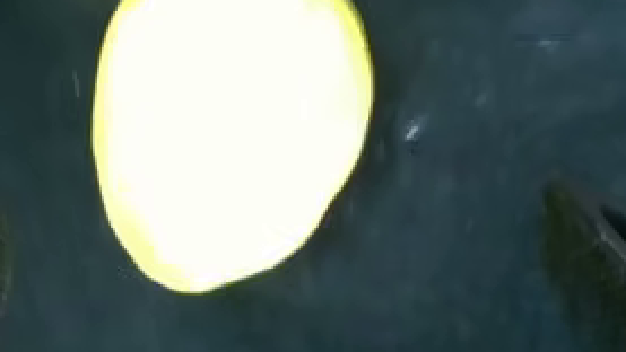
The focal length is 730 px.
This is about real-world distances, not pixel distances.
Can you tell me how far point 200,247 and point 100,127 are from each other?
1.39 inches

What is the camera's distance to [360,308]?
22.3cm

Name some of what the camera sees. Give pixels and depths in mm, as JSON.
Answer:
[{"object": "lemon", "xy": [231, 98], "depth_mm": 153}]

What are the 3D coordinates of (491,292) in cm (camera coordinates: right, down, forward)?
(5.3, 3.6, 23.0)

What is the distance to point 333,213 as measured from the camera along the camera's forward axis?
0.710 feet

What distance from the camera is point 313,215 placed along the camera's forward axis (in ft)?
0.554

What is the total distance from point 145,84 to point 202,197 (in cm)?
2.7

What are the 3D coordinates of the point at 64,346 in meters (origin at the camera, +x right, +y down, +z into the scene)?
(-0.075, 0.051, 0.209)

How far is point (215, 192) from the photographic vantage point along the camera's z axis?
0.159 m

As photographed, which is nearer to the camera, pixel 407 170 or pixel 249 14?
pixel 249 14

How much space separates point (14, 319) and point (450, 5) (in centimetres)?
15.4

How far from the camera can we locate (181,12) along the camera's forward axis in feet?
0.497

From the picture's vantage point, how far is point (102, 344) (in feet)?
0.691

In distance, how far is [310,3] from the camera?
0.505 feet

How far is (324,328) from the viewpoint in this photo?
222 mm

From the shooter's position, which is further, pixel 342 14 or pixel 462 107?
pixel 462 107

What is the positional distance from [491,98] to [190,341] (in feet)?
0.369
